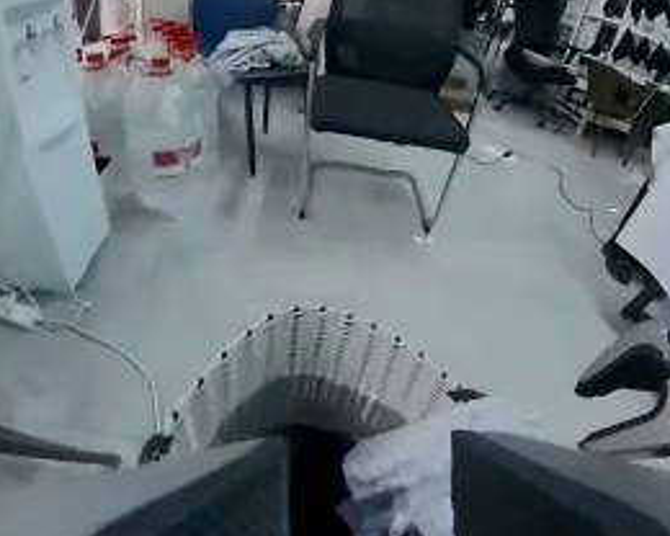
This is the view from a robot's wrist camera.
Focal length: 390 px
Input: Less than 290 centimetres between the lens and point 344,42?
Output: yes
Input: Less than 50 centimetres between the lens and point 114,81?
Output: no
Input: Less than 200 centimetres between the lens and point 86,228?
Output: yes
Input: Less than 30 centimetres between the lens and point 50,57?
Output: no
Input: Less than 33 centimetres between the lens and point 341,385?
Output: no
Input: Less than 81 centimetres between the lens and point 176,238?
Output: no
